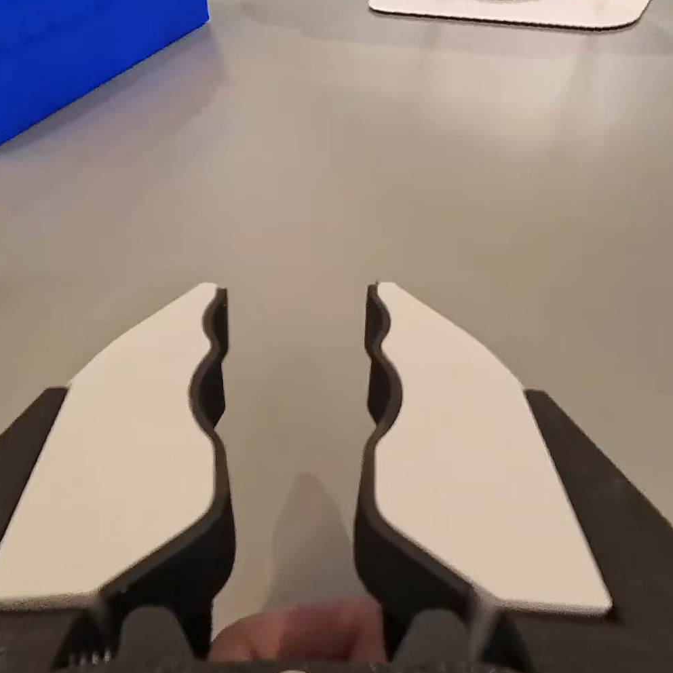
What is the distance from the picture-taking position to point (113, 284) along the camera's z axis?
0.256 metres

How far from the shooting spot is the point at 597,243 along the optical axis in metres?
0.255

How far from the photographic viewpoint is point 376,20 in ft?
1.585

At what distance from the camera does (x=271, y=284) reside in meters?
0.249

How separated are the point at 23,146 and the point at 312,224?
0.236m

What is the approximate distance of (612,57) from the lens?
0.391 meters

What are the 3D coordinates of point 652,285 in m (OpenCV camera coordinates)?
(0.128, -0.021, 0.235)

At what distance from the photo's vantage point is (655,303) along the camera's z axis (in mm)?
227

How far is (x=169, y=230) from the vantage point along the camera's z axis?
0.934 ft

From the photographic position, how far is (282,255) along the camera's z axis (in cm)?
26.4

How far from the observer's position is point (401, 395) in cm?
9.3

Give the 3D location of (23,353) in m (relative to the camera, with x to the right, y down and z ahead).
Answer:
(-0.137, 0.007, 0.227)

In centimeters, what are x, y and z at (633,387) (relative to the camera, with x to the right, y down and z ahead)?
(10.3, 1.7, 20.0)
